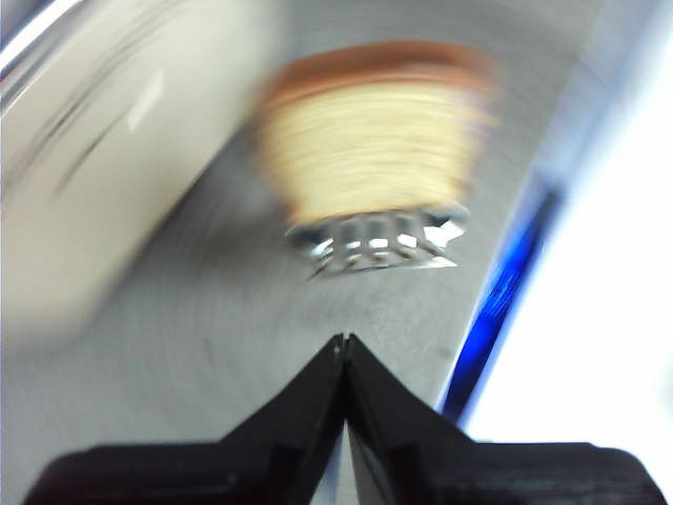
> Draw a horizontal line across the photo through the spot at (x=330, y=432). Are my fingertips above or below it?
above
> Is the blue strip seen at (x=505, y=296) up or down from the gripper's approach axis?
down
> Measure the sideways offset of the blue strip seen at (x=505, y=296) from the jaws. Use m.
0.108 m right
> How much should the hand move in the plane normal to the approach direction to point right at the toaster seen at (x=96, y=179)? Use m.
0.118 m left, 0.025 m up
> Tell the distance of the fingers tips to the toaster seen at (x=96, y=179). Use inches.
6.5 in
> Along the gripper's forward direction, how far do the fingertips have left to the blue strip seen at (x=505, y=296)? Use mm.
175 mm
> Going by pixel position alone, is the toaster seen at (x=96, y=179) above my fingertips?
yes
